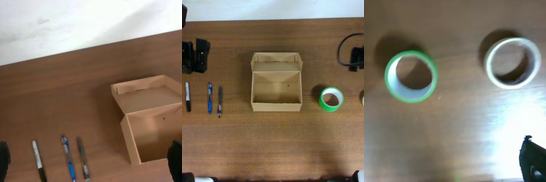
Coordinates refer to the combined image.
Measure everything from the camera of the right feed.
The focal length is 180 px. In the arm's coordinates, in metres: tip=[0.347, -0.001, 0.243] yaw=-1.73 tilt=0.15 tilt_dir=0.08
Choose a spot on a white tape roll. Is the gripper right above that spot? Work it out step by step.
White tape roll: at (513, 62)
Where the gripper would land: (439, 65)
Offset right in the picture: about 0.140 m
Offset up in the picture: about 0.007 m
Picture right, in the arm's axes = (cos(yaw), sin(yaw)) = (cos(-1.73), sin(-1.73)) = (-0.159, -0.987)
Picture up, in the arm's axes = (-sin(yaw), cos(yaw)) = (0.987, -0.159)
Move = offset right * picture right + offset up * picture up = 0.140 * (-0.159, -0.987) + 0.007 * (0.987, -0.159) = (-0.015, -0.139) m
Goal = tip + move = (0.347, -0.001) + (-0.015, -0.139) = (0.332, -0.140) m
Length of the move = sqrt((-0.015)^2 + (-0.139)^2) = 0.140 m
Lined up (within 0.02 m)? 0.140 >= 0.02, so no
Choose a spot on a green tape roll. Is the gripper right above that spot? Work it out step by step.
Green tape roll: at (411, 76)
Where the gripper would land: (439, 65)
Offset right in the picture: about -0.056 m
Offset up in the picture: about -0.023 m
Picture right, in the arm's axes = (cos(yaw), sin(yaw)) = (cos(-1.73), sin(-1.73)) = (-0.159, -0.987)
Picture up, in the arm's axes = (-sin(yaw), cos(yaw)) = (0.987, -0.159)
Move = offset right * picture right + offset up * picture up = -0.056 * (-0.159, -0.987) + (-0.023) * (0.987, -0.159) = (-0.014, 0.059) m
Goal = tip + move = (0.347, -0.001) + (-0.014, 0.059) = (0.333, 0.058) m
Length of the move = sqrt((-0.014)^2 + 0.059^2) = 0.061 m
Lined up (within 0.02 m)? 0.061 >= 0.02, so no
